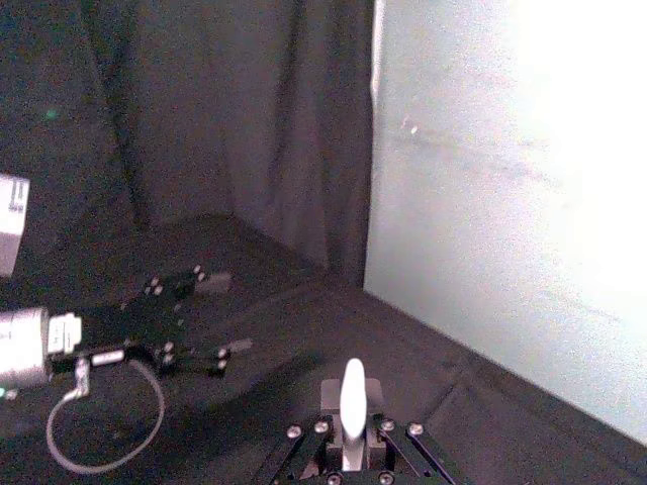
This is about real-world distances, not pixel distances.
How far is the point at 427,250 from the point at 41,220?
71.7 cm

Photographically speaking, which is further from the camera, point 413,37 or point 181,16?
point 413,37

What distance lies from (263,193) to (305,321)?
40.7 centimetres

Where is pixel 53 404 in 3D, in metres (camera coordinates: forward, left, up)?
(0.393, 0.269, -0.161)

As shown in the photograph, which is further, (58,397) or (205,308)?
(205,308)

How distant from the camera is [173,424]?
0.381 metres

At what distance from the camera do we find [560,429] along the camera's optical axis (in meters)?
0.386

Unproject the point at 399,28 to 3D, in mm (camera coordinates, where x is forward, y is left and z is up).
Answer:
(747, -146, 406)

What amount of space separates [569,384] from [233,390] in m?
0.632

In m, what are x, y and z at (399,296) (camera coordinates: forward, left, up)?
(0.959, -0.185, -0.128)

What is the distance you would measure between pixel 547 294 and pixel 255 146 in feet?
2.022

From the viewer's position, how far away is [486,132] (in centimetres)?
69.1

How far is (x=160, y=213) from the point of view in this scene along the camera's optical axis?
2.530 ft

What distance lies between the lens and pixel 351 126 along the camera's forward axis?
825 mm

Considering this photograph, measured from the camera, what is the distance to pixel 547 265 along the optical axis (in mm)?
685

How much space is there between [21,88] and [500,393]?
0.737m

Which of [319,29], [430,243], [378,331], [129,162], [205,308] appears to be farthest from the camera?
[430,243]

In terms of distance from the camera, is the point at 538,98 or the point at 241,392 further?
the point at 538,98

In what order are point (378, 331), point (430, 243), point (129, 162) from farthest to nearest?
1. point (430, 243)
2. point (129, 162)
3. point (378, 331)

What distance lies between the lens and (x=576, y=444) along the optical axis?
0.372 m

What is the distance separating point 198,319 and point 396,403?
27.6cm

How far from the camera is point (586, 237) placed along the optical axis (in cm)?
62.7

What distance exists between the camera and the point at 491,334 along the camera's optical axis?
807 mm
